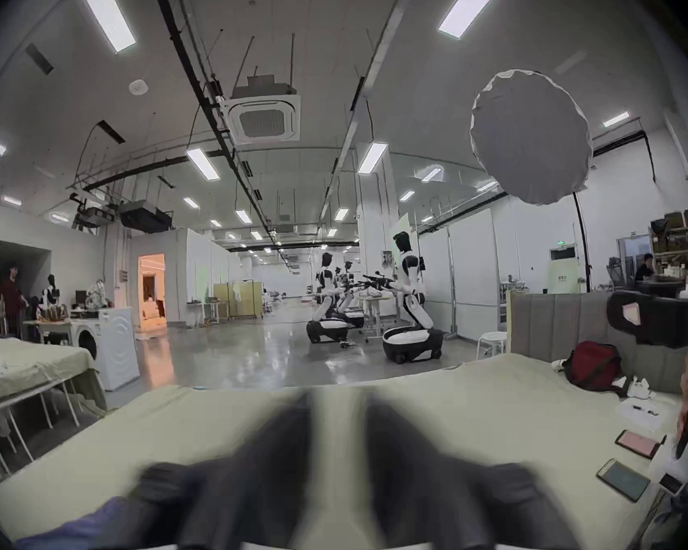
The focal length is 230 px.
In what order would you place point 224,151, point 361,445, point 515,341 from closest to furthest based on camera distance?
point 361,445, point 515,341, point 224,151

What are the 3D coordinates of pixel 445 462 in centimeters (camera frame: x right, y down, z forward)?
(25.4, 45.1, 40.4)

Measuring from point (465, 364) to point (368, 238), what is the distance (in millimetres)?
5298

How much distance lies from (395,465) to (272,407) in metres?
0.536

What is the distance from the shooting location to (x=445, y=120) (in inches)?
189.57

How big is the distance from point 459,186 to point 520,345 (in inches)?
327.14

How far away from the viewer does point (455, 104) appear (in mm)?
4174

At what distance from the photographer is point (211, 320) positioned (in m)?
6.439

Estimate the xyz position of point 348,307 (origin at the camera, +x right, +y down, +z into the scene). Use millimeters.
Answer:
(97, 759, 5360)

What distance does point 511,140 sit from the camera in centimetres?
101.9

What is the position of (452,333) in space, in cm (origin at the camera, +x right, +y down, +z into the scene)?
(172.3, 90.9, 334.1)

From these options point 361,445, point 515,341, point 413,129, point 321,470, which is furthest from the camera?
point 413,129

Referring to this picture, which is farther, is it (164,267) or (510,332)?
(164,267)

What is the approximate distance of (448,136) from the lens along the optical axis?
547.8 cm

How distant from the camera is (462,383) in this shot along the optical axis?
0.860 m

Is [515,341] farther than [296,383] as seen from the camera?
No

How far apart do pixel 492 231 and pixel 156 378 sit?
450.1 cm

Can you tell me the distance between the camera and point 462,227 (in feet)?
10.044

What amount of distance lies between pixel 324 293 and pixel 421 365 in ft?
6.683

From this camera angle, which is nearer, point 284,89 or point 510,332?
point 510,332

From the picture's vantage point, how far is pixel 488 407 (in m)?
0.616

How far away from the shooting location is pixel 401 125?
5213 mm

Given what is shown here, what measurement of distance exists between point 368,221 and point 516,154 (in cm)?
524.3
